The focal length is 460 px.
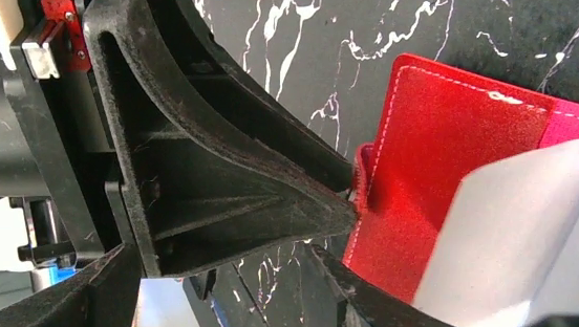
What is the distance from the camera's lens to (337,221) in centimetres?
17.8

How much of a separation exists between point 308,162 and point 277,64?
4.13 inches

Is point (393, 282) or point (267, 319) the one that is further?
point (267, 319)

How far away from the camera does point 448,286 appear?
0.526ft

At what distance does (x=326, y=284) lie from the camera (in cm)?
10.2

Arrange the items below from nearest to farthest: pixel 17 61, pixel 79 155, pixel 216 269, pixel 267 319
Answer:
pixel 17 61, pixel 79 155, pixel 267 319, pixel 216 269

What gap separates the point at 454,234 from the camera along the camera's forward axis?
159mm

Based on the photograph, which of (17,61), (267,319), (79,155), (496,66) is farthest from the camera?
(267,319)

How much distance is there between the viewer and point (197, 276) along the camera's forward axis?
1.417ft

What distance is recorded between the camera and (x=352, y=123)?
22.0cm

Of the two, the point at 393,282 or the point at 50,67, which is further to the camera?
the point at 393,282

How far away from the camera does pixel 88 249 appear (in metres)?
0.145

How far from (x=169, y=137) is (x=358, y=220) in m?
0.084

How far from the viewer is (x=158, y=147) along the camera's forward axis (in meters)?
0.141

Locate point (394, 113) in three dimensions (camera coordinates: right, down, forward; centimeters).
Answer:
(3.9, -1.9, 18.0)

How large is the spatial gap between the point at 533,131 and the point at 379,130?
2.33 inches

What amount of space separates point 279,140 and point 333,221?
1.47 inches

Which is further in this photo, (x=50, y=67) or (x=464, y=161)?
(x=464, y=161)

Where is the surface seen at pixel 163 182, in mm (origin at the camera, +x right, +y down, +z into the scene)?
(-43, 7, 150)

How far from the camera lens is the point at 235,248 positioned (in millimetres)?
171

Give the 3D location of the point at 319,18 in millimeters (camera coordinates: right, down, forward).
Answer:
(14, -71, 233)

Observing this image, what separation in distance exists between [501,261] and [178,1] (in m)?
0.129

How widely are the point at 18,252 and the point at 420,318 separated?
0.373 m
